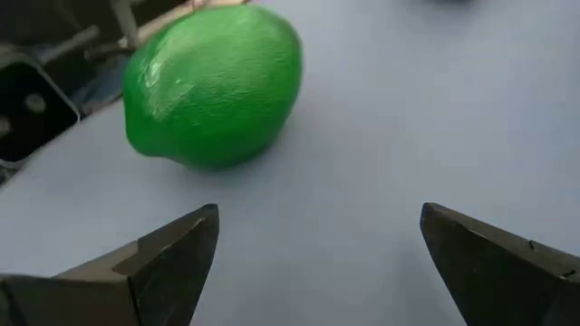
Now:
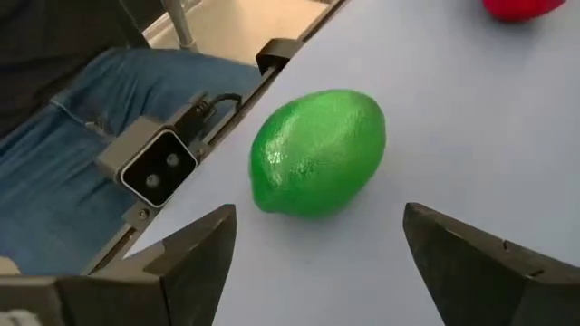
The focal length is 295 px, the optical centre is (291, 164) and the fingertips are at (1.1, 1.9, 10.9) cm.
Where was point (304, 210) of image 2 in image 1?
[199, 156]
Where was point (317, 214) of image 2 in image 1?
[218, 162]
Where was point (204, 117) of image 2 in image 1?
[97, 67]
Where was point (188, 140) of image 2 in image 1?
[72, 91]
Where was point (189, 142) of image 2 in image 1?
[73, 92]
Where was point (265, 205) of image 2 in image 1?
[144, 145]
